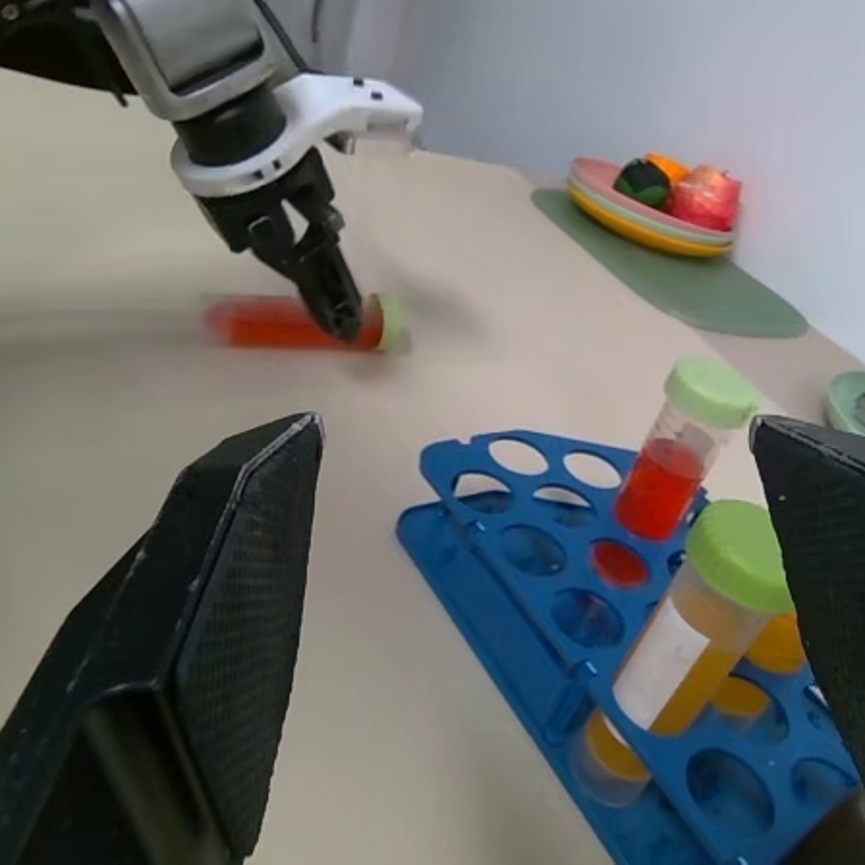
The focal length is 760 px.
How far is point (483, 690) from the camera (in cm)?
29.0
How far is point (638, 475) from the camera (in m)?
0.312
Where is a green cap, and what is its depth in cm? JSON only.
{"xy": [732, 545], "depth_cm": 20.3}
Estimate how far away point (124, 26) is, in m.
0.284
